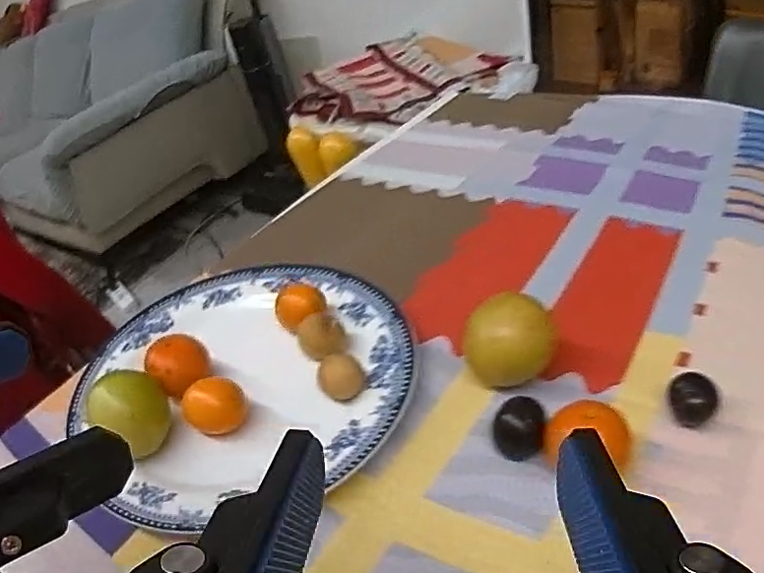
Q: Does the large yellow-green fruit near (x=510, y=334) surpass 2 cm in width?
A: Yes.
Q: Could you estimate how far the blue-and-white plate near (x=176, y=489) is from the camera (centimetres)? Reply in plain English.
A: The blue-and-white plate near (x=176, y=489) has a depth from the camera of 27.4 cm.
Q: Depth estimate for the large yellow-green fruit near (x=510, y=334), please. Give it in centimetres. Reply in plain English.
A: In camera coordinates, the large yellow-green fruit near (x=510, y=334) has a depth of 30.1 cm.
